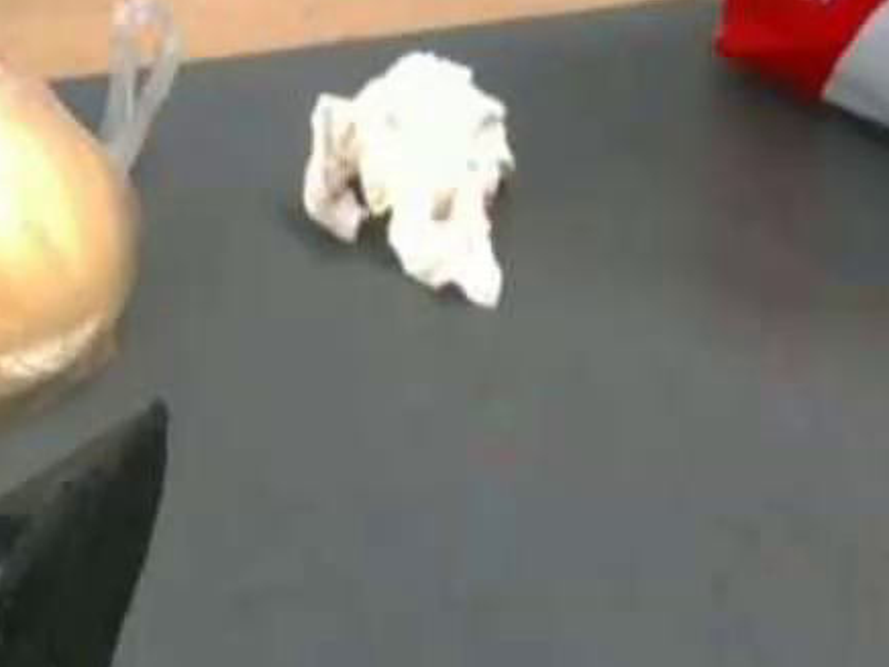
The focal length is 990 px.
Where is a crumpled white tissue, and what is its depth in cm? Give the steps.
Position in the image: (408, 168)
Endpoints: (304, 164), (503, 184)
Size in the image = √((503 − 304)² + (184 − 164)²) = 200 px
Actual size ≈ 6.5 cm
Distance = focal length × actual size ÷ size in the image = 990 × 6.5 ÷ 200 = 32.2 cm
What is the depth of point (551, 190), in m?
0.363
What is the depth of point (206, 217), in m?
0.330
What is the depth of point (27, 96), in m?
0.244
